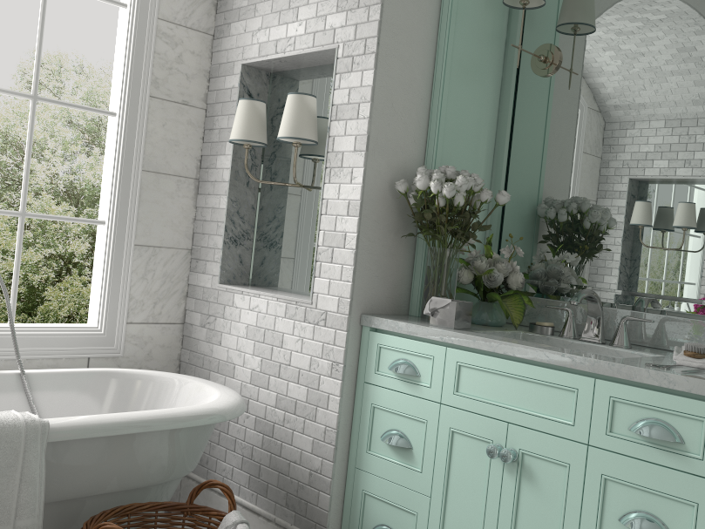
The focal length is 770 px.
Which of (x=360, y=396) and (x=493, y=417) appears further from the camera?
(x=360, y=396)

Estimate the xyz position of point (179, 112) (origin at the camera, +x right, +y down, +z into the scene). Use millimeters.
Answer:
(-870, -765, 3878)

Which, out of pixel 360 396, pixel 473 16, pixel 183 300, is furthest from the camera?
pixel 183 300

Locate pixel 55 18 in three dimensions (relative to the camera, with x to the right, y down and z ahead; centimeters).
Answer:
(-327, -270, 844)

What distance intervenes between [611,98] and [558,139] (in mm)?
285

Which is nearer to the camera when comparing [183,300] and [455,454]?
[455,454]

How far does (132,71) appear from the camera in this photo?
3682 mm

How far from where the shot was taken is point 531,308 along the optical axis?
3429mm

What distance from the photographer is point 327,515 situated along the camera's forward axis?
10.4 ft

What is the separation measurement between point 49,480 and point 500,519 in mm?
1507

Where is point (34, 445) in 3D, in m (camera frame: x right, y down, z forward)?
(-0.97, 0.55, 2.35)

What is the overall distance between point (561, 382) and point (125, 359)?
7.23 feet

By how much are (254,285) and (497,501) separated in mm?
1736

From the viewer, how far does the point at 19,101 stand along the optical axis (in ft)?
27.1

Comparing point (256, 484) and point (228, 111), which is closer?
point (256, 484)

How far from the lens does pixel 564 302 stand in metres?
3.32

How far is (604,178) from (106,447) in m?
2.21

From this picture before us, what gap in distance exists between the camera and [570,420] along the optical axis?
2.49m

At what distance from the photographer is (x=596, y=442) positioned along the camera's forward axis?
2.42 m

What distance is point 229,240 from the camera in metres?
3.82

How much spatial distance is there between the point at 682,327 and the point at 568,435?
791 millimetres

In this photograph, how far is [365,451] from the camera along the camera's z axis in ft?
10.3

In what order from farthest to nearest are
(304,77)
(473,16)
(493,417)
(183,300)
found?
(183,300) → (304,77) → (473,16) → (493,417)
